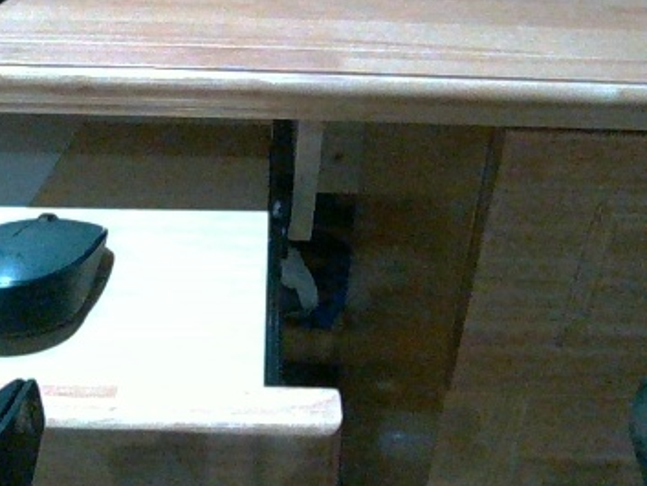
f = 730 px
How far left or right should I steer the arm to line up with the mouse?
Answer:
Left: 103mm
Project the fingertip-to-mouse vector onto the approach axis: how long is it?
Answer:
About 171mm
